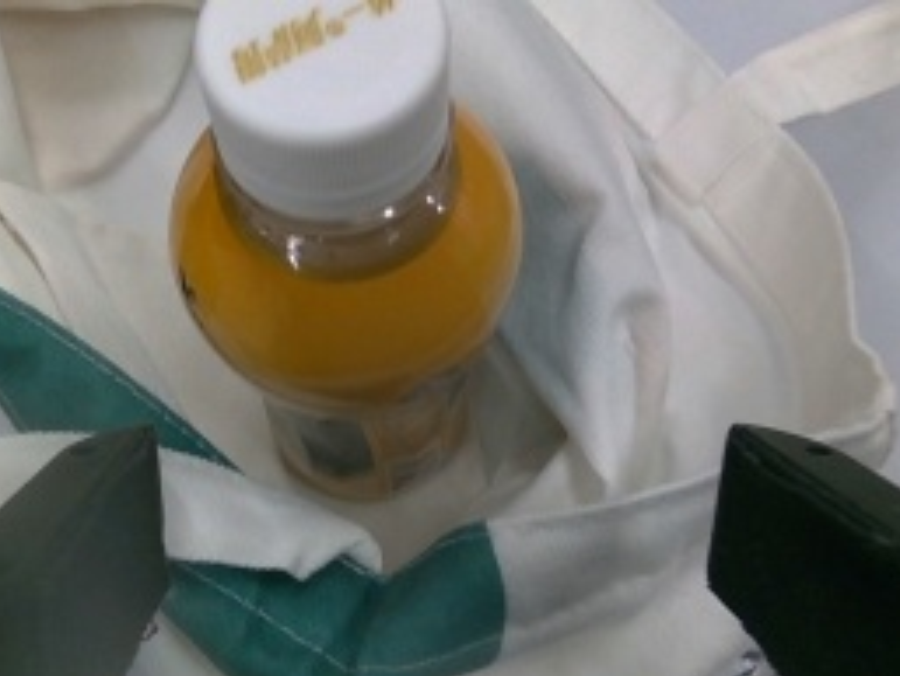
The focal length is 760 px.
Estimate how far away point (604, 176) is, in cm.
16.3
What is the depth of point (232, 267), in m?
0.113
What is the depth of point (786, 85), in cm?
20.5
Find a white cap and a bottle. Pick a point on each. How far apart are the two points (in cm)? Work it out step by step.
White cap: at (323, 75), depth ≈ 8.3 cm
Bottle: at (348, 211), depth ≈ 9.5 cm
Difference in the image plane ≈ 1.2 cm
Depth difference = 9.5 - 8.3 = 1.2 cm
Distance = √(difference in the image plane² + depth difference²) = √(1.2² + 1.2²) = 1.7 cm
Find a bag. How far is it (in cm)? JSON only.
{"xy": [428, 635], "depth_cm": 13.7}
